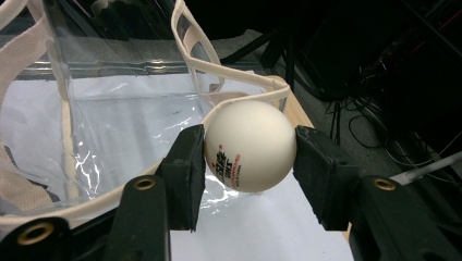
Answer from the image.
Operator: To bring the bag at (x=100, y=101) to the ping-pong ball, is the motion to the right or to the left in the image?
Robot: right
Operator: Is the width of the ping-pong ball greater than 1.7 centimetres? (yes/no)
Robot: Yes
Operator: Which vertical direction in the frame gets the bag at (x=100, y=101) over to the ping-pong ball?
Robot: down
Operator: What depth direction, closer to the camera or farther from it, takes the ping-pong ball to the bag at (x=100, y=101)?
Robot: farther
